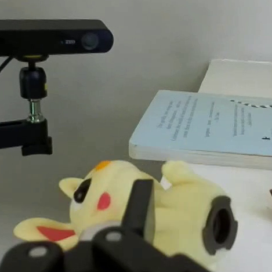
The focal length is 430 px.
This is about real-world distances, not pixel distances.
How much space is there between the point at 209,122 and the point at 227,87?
210 mm

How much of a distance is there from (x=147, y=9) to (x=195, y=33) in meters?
0.098

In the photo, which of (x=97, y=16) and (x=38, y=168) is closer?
(x=97, y=16)

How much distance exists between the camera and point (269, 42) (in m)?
0.762

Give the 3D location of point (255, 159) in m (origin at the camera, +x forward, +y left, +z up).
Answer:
(0.348, -0.101, -0.020)

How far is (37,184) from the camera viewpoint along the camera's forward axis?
0.964 m

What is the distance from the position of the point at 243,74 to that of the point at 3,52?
377 millimetres

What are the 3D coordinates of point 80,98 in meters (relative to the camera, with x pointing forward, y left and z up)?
(0.866, 0.108, 0.074)

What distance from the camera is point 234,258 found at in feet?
0.820

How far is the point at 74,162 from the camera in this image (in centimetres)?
92.7

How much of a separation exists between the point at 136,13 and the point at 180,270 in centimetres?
73.5

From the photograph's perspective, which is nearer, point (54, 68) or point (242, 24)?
point (242, 24)

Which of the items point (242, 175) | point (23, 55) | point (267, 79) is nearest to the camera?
point (242, 175)

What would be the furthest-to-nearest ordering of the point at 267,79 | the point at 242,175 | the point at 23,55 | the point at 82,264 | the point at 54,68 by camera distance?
the point at 54,68, the point at 267,79, the point at 23,55, the point at 242,175, the point at 82,264

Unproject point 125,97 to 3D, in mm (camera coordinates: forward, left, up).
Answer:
(850, 19, 76)

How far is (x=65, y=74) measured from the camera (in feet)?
2.790

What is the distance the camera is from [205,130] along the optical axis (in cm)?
40.2

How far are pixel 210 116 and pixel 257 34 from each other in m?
0.389

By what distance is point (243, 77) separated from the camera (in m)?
0.663

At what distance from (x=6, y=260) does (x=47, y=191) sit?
2.874 feet

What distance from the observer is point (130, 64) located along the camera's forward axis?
821mm

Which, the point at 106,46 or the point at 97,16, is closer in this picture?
the point at 106,46

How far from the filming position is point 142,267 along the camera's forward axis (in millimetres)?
96
